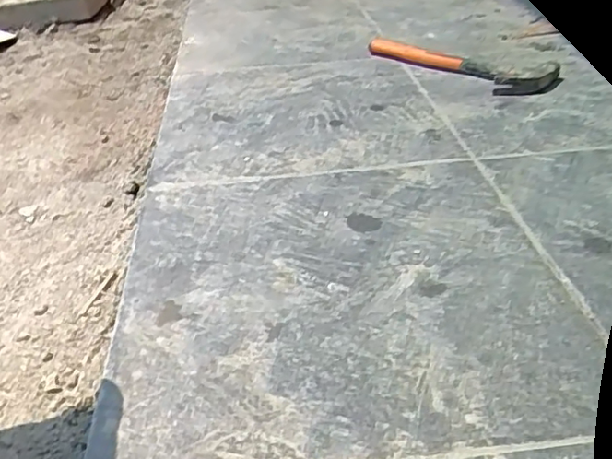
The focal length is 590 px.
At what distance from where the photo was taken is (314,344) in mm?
484

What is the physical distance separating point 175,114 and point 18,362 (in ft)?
1.528

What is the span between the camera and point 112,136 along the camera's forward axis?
3.108 feet

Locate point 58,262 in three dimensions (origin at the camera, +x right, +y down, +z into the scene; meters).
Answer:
(-0.289, 0.038, 0.694)

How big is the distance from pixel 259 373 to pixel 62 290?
282 mm

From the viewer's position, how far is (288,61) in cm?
109.0

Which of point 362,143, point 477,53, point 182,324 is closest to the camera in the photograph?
point 182,324

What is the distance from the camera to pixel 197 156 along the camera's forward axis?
0.782 meters

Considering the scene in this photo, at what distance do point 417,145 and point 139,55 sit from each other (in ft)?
2.661

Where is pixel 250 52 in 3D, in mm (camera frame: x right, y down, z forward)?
(-106, -338, 1130)

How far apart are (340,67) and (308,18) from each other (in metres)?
0.334

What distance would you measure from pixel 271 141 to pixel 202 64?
425mm

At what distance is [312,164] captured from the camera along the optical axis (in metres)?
0.746

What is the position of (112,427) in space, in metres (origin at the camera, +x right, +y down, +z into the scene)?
(-0.139, 0.142, 0.426)

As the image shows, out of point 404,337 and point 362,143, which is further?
point 362,143

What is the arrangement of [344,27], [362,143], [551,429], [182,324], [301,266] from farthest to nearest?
[344,27] → [362,143] → [301,266] → [182,324] → [551,429]

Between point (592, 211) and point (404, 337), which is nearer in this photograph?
point (404, 337)

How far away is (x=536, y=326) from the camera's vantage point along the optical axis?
1.610 feet

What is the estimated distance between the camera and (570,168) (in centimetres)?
71.7

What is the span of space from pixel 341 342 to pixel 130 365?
0.171m

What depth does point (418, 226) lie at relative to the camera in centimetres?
62.0

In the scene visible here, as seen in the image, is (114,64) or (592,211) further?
(114,64)

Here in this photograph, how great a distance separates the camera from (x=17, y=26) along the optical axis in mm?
1720
